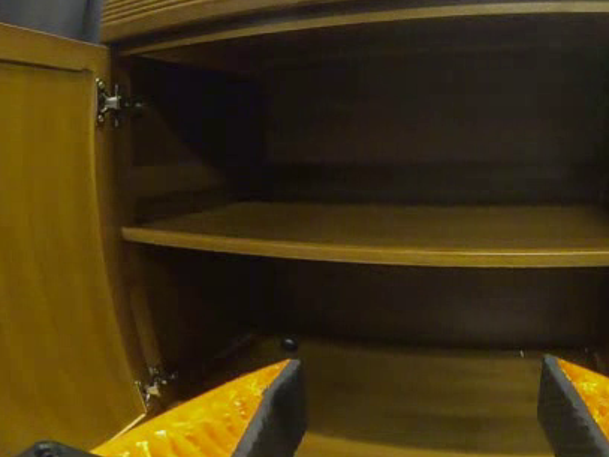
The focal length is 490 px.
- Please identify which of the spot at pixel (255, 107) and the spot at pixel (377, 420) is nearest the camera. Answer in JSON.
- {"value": "spot at pixel (377, 420)"}
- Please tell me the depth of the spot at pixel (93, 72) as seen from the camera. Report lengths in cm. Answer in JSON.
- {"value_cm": 45.8}
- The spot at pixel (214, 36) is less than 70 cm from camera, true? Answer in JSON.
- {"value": true}
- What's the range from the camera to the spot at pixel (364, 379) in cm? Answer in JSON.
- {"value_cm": 68.0}
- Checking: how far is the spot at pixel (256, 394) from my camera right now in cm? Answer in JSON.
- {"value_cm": 13.4}
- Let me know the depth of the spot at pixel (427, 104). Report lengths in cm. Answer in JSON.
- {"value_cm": 68.0}
